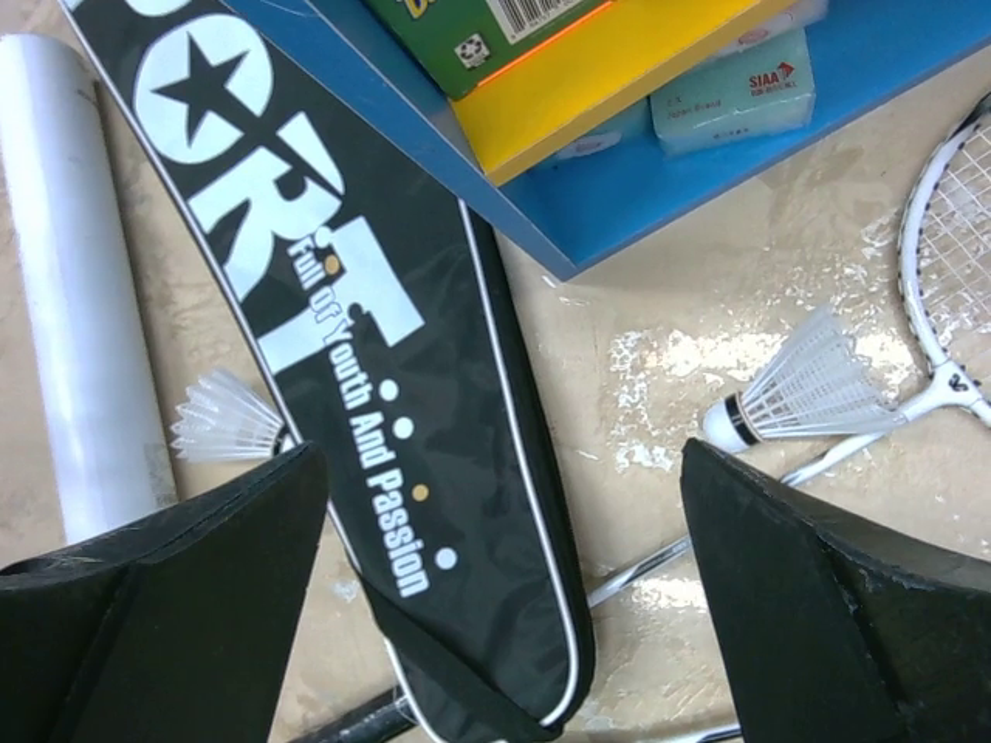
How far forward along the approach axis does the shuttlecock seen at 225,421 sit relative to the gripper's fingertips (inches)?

Looks like 5.2 inches.

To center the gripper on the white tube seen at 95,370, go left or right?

Easy: left.

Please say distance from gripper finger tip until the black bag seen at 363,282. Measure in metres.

The gap is 0.243 metres.

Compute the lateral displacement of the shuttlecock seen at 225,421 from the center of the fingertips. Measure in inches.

6.6 inches to the left or so.

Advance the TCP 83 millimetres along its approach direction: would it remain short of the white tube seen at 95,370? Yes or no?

Yes.

